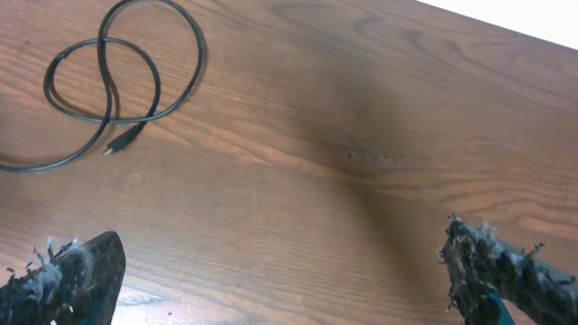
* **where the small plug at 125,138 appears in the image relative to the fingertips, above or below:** above
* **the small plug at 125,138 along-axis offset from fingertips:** 30 centimetres
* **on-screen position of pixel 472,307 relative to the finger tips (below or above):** below
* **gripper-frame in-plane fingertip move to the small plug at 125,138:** 19 centimetres left, 9 centimetres down
